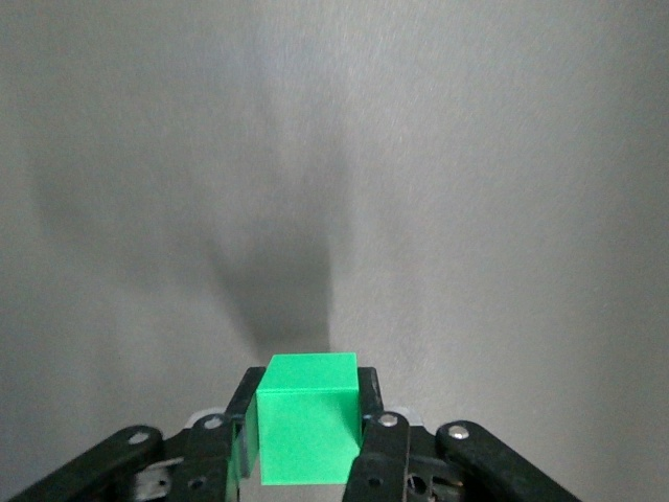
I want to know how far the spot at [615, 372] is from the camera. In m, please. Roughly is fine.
That's 0.22 meters.

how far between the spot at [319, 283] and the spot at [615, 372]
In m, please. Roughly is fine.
That's roughly 0.17 meters.

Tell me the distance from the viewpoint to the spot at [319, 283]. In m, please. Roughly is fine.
Maybe 0.20 meters.

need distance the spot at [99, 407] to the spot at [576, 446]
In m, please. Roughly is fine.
Around 0.25 meters.

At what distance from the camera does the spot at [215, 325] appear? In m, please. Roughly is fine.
It's 0.20 meters away.

